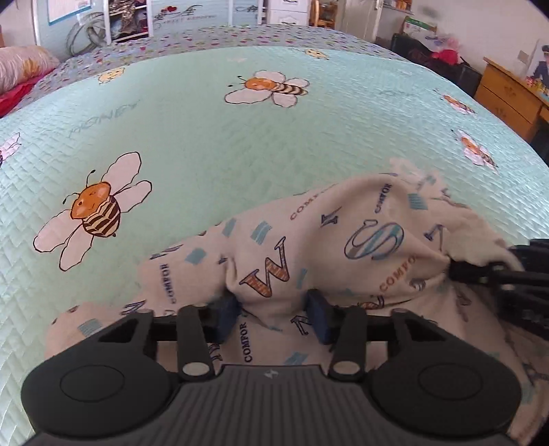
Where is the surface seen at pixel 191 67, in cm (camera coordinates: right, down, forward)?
(-17.5, -36.5, 45.9)

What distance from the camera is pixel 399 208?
0.124 meters

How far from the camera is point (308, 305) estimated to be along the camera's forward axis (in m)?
0.127

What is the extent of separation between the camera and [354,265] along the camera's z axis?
0.122 metres

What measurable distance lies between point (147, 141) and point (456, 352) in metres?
0.318

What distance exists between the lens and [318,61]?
1.767 feet

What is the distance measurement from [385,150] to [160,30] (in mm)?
2176

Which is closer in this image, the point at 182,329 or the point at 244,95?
the point at 182,329

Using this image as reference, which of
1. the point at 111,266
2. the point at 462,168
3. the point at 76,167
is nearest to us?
the point at 111,266

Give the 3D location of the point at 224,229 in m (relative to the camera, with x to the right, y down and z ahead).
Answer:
(-0.028, -0.002, 0.157)

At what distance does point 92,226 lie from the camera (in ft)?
0.597

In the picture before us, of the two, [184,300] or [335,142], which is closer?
[184,300]

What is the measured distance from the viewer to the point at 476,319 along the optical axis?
0.441 ft

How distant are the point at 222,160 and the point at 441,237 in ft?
0.657

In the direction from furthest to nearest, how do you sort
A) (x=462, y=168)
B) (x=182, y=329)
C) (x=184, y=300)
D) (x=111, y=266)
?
(x=462, y=168) > (x=111, y=266) > (x=184, y=300) > (x=182, y=329)

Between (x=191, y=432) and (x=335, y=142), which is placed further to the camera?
(x=335, y=142)

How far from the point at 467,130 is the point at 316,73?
0.347 metres

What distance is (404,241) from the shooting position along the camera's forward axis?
0.381 feet

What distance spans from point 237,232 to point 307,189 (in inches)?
3.81

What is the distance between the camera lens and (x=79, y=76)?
529mm

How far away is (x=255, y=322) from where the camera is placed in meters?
0.139

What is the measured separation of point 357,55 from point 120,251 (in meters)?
0.896

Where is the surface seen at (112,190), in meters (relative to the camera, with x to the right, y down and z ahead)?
(-0.151, -0.040, 0.208)
